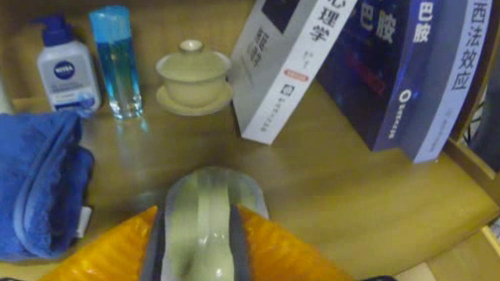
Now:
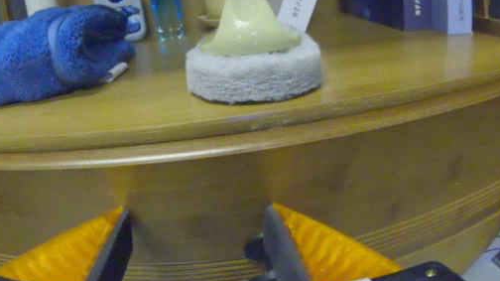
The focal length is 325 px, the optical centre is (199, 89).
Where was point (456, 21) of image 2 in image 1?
[426, 152]
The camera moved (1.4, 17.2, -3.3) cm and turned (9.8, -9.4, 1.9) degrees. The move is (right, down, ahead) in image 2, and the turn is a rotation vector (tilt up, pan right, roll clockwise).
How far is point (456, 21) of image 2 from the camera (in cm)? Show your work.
In image 1: (426, 152)
Lens distortion: too large to triangulate
Estimated depth: about 22.9 cm
